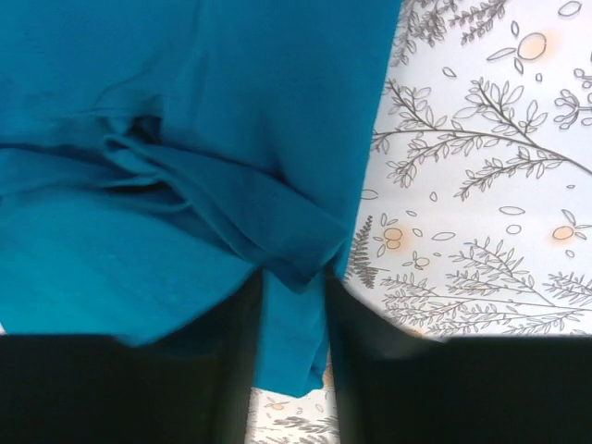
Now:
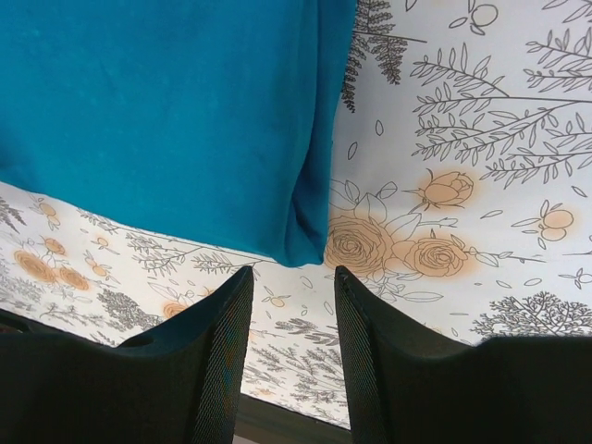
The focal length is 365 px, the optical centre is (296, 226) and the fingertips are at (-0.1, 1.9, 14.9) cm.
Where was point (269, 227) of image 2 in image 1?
[299, 383]
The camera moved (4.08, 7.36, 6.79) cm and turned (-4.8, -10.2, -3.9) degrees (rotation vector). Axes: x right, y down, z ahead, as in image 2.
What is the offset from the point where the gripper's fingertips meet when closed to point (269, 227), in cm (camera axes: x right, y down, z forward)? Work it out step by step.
In image 1: (299, 383)
Lens distortion: small
Corrected for the turn = (299, 383) rotated by (4.8, 10.2, 3.9) degrees = (354, 352)
Parallax in y = 352 − 227 = 125 px
Pixels from centre = 352 − 226 = 126 px
Depth = (focal length × move down − pixels from centre × move ahead) ÷ parallax = (365 × 7.36 − 126 × 6.79) ÷ 125 = (2686.4 − 855.54) ÷ 125 = 1830.86 ÷ 125 = 14.6 cm
Right of the camera = (x − centre x) × depth ÷ focal length = (269 − 296) × 14.6 ÷ 365 = -1.1 cm
Down from the camera = (y − centre y) × depth ÷ focal length = (227 − 226) × 14.6 ÷ 365 = 0.0 cm
From the fingertips = (right, down, depth) − fingertips = (-1.1, 0.0, 14.6) − (-0.1, 1.9, 14.9) = (-1.0, -1.9, -0.3) cm
Between the fingers? maybe
